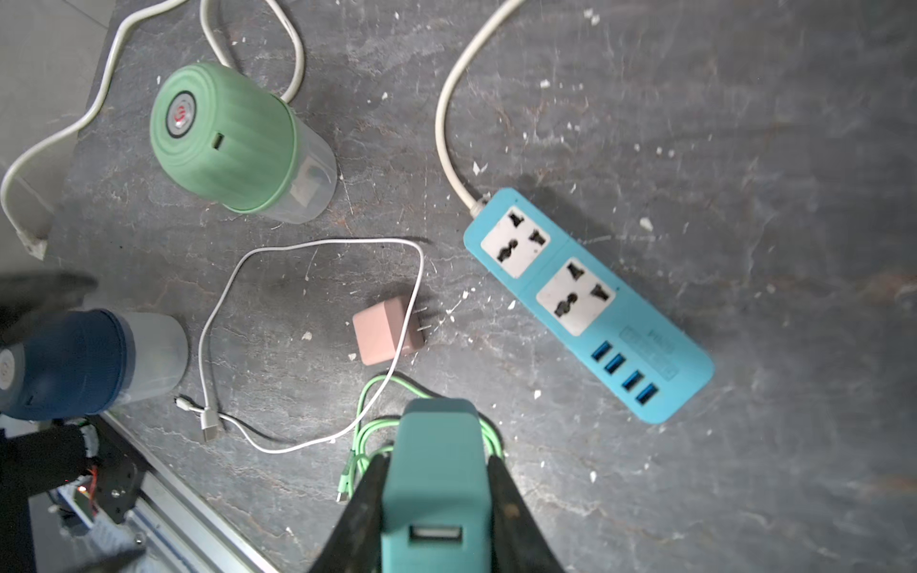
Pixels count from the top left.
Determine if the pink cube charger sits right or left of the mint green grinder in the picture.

right

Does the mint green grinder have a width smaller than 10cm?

yes

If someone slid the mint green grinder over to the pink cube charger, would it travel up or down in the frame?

down

